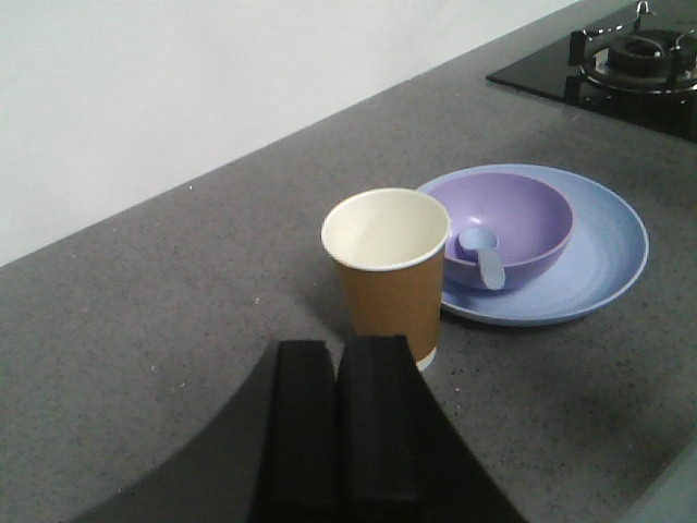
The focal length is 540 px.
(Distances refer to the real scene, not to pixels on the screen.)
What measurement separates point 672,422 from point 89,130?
24.41 inches

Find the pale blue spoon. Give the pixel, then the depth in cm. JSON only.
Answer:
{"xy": [484, 255], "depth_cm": 42.2}

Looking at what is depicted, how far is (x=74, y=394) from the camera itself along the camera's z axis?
0.461 meters

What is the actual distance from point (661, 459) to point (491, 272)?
15.6 centimetres

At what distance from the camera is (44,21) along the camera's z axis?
0.549 metres

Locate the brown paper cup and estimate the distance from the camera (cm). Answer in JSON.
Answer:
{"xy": [389, 274], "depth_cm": 34.3}

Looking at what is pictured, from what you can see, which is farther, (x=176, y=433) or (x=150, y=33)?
(x=150, y=33)

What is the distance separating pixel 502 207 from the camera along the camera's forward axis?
20.58 inches

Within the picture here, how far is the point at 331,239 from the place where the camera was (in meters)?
0.379

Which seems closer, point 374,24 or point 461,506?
point 461,506

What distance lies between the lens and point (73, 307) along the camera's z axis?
551mm

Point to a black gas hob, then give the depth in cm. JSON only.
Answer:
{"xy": [610, 59], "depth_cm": 75.6}

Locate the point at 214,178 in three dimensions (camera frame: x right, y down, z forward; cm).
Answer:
(-16.3, -8.1, 71.5)

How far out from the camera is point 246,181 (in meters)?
0.696

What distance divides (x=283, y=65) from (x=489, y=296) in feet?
1.445

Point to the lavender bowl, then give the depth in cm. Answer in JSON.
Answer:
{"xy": [522, 217], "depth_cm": 51.2}

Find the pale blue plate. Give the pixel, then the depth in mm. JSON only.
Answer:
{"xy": [606, 235], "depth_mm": 497}

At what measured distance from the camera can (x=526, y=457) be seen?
359 millimetres

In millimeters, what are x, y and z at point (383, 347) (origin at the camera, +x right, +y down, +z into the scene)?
(10, 22, 110)

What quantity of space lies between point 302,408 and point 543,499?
0.306 m

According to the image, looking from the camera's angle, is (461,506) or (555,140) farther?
(555,140)

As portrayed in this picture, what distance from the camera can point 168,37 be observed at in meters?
0.626
